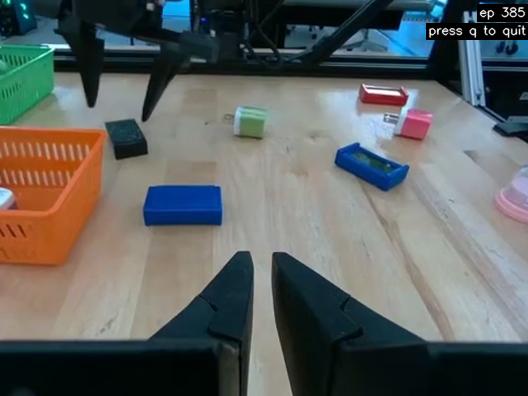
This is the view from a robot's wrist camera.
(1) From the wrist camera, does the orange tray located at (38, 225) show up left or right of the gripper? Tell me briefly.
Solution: Looks like left.
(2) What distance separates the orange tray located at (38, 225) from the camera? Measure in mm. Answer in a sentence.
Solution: The depth is 213 mm.
